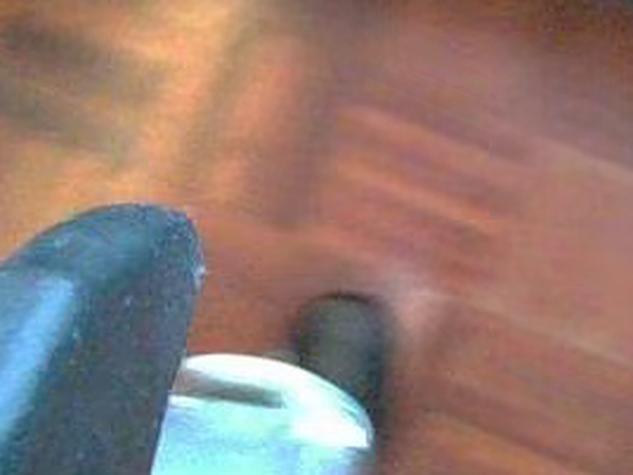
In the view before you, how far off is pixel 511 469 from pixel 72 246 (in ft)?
2.103

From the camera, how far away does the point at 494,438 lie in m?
0.682

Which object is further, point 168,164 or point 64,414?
point 168,164

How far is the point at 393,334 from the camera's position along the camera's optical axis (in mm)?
692

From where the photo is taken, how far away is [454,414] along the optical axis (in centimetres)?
68.8

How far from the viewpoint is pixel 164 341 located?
9.7 centimetres

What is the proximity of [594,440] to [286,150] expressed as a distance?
1.007 feet

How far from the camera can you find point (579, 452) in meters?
0.673

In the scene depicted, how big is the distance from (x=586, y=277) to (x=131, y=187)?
0.339m

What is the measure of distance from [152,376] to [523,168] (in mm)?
591

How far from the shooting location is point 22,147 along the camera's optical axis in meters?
0.739

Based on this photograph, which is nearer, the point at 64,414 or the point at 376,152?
the point at 64,414

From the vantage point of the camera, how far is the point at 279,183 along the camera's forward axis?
2.280ft

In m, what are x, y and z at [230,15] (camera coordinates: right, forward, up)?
(-0.063, 0.701, 0.163)

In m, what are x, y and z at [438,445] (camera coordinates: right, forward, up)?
(0.088, 0.692, -0.152)

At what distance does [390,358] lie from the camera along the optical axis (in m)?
0.691

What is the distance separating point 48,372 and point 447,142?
0.613 meters

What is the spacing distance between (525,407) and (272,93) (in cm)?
29.2

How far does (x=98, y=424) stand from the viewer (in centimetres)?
8.0

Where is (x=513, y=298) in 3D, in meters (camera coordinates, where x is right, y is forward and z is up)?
(0.140, 0.668, -0.045)
